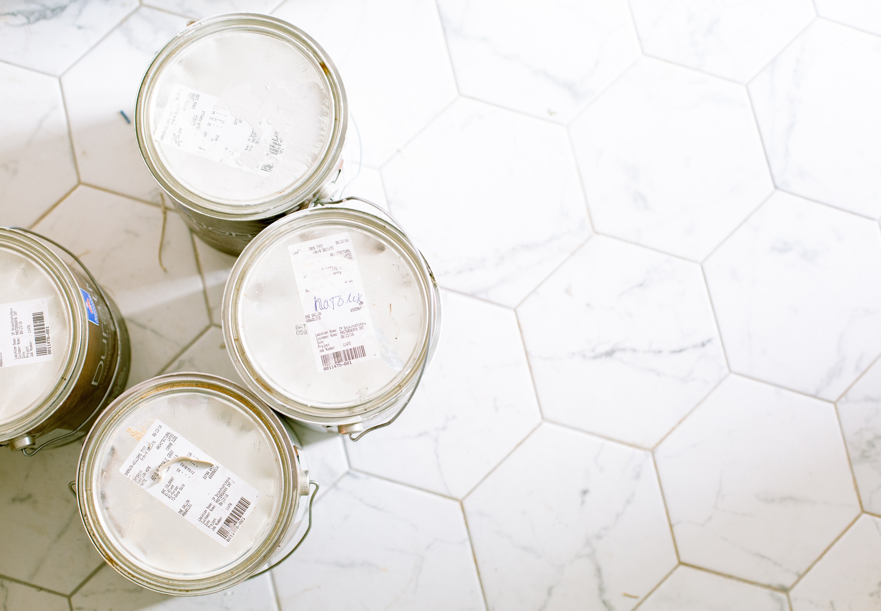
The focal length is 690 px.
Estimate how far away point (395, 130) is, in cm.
69.8
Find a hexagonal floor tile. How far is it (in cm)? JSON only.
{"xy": [757, 482], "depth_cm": 70.1}
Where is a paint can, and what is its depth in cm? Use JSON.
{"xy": [241, 124], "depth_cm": 51.9}
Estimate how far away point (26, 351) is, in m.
0.52
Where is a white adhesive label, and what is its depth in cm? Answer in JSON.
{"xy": [191, 483], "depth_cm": 51.2}
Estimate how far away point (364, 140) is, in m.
0.70
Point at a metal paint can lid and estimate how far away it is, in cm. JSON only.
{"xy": [188, 484], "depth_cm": 51.2}
